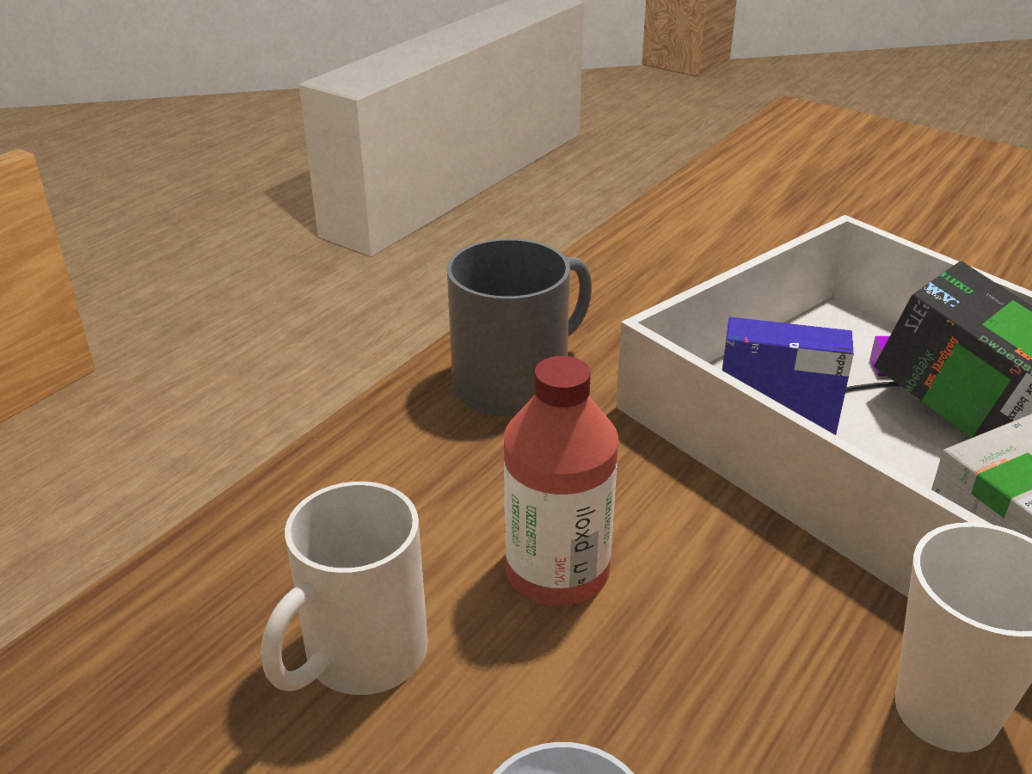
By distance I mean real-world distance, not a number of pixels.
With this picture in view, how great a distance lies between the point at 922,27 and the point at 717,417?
3.395 m

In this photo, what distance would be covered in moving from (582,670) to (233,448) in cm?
137.4

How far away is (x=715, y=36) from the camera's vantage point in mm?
3389

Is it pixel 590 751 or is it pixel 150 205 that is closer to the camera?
pixel 590 751

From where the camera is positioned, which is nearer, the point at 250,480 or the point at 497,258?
the point at 250,480

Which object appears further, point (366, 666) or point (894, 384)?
point (894, 384)

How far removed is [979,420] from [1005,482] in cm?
14.0

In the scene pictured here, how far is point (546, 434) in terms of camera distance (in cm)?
56.7

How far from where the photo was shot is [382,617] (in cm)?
54.4

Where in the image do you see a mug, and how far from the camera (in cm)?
(352,605), 53.3 cm

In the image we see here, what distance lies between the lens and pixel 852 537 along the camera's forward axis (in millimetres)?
647

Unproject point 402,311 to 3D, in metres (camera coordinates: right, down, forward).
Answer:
(-0.240, -0.159, 2.224)

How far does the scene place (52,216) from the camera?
2597 mm

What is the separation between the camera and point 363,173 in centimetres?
229.5

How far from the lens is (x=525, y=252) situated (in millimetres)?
792

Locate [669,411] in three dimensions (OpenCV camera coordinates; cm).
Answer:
(10.8, 1.7, 73.9)

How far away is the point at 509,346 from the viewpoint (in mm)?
742

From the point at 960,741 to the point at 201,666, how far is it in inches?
16.00

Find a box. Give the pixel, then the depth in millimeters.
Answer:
[792,365], 709 millimeters
